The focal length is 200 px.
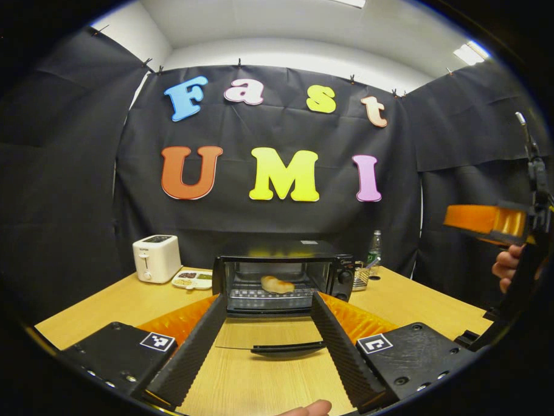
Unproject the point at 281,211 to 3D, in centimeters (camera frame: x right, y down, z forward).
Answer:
(2.2, 1.6, 87.6)

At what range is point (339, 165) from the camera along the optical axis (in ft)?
3.093

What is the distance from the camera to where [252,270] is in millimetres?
578

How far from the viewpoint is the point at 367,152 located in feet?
3.172

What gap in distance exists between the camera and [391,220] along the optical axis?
952 millimetres

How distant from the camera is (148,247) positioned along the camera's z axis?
19.27 inches

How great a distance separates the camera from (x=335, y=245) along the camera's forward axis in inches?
35.49

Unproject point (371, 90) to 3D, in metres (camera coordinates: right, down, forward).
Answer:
(0.659, -0.933, 1.000)

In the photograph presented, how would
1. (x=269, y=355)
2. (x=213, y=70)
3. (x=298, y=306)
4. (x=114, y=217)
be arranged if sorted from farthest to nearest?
(x=213, y=70) > (x=114, y=217) > (x=298, y=306) > (x=269, y=355)

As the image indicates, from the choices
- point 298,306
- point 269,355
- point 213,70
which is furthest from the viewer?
point 213,70

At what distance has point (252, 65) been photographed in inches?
34.99

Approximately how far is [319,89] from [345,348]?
4.220 ft

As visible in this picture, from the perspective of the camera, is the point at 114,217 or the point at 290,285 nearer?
the point at 290,285

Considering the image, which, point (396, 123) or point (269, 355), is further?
point (396, 123)

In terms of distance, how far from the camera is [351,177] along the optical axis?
94.4 cm

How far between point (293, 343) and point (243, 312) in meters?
0.146

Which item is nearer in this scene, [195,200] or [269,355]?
[269,355]

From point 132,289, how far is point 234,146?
2.618 feet

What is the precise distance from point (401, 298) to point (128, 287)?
0.850 m

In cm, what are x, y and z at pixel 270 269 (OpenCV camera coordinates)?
(-1.9, 22.1, 58.7)

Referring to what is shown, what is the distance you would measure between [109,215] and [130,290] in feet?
1.574

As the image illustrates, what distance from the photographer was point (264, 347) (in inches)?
9.46

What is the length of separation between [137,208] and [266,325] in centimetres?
79.4
